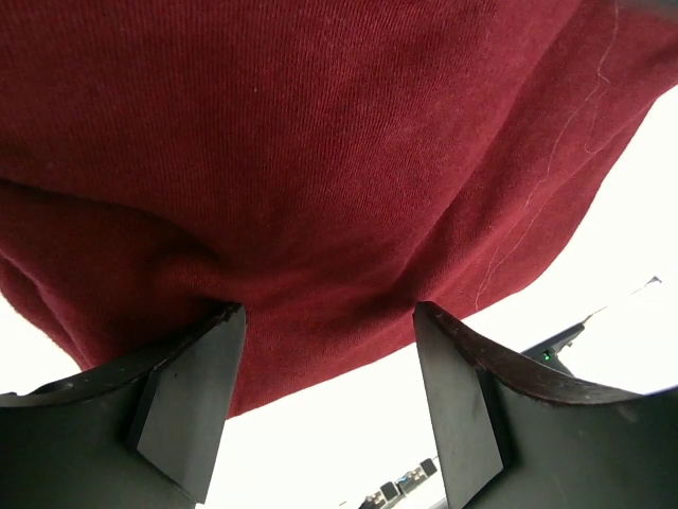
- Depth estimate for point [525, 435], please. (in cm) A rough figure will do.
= 6
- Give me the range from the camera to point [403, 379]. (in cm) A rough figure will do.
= 33
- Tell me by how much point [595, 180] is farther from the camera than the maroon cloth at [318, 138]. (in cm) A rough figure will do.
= 8
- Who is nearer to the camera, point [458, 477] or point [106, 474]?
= point [106, 474]
